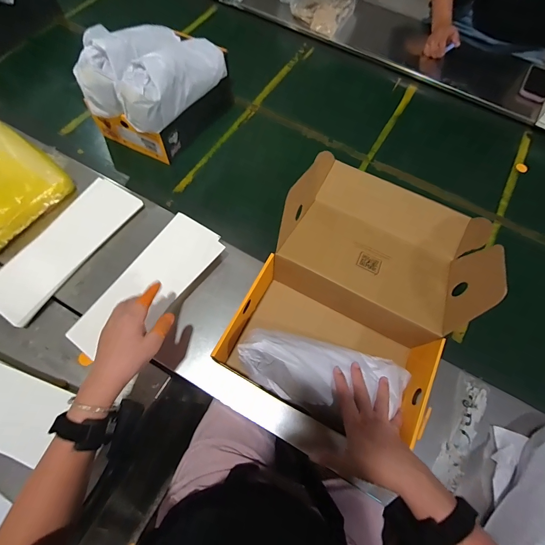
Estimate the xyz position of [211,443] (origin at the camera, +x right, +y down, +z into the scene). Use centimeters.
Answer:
(-11.8, 33.2, 61.7)

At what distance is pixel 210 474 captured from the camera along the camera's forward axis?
0.560 m

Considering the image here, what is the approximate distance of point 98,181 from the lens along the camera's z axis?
0.720m

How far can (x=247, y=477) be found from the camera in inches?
19.73

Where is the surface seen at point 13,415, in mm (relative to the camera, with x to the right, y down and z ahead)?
(-432, 238, 532)

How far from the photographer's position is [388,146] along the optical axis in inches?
50.74

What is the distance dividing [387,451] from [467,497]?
316mm

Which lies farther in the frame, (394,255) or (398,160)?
(398,160)

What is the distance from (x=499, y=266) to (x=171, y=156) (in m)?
0.728

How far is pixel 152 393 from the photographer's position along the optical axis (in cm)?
56.9

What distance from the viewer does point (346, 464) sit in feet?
1.362

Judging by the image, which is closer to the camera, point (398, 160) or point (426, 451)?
point (426, 451)

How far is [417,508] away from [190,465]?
1.327 ft

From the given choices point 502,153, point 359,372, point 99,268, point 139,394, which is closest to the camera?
point 359,372

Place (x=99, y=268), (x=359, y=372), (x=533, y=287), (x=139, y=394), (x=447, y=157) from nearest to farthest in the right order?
(x=359, y=372) < (x=139, y=394) < (x=99, y=268) < (x=533, y=287) < (x=447, y=157)

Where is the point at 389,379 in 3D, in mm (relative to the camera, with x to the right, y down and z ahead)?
(193, 176, 525)

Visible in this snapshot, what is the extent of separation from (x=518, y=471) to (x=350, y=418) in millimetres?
328

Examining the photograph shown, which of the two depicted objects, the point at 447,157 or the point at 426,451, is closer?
the point at 426,451

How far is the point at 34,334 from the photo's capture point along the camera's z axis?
0.606 m

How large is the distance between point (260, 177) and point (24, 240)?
1.843ft

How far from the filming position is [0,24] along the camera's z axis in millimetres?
892

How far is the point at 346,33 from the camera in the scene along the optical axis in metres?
1.184

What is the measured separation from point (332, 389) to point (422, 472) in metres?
0.147
